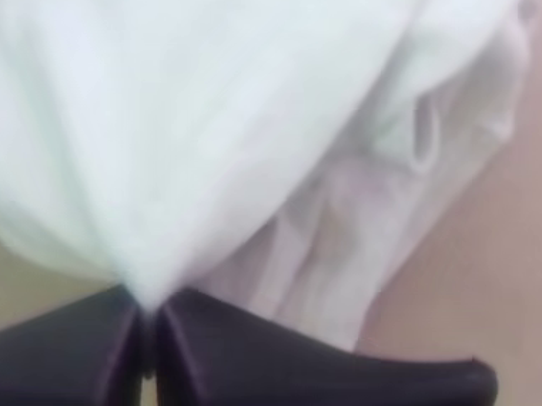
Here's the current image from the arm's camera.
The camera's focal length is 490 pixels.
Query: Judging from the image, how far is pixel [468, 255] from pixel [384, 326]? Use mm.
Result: The segment joining pixel [468, 255] and pixel [384, 326] has a length of 40 millimetres.
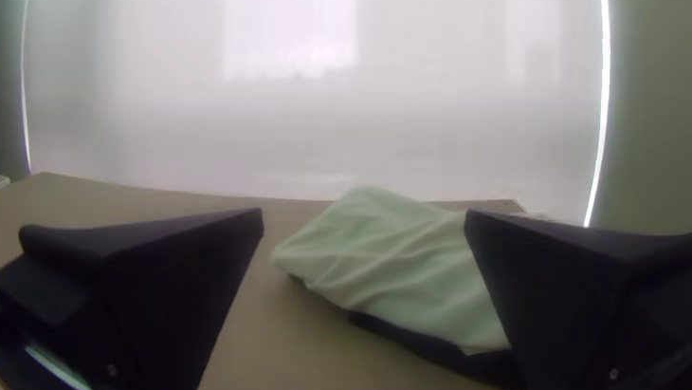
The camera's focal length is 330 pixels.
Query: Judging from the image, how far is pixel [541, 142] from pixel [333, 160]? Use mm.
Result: The segment joining pixel [541, 142] and pixel [333, 160] has a length of 466 millimetres.
